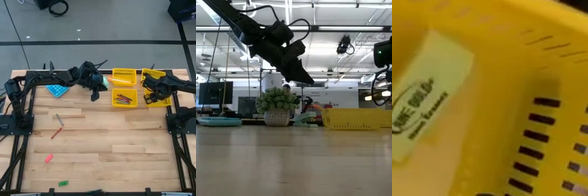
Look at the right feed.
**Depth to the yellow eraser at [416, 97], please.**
143 millimeters

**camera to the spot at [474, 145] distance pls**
169 millimeters

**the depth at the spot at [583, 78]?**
156 millimeters

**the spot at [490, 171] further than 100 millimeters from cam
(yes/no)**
Yes

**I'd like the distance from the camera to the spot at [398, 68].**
150 millimeters

